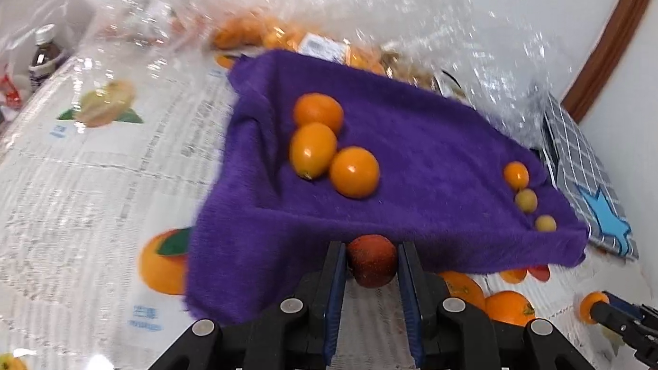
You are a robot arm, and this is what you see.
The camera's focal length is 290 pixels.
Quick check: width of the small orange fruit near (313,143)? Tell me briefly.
Maybe 1.2 inches.
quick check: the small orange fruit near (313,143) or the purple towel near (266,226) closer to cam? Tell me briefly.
The purple towel is in front.
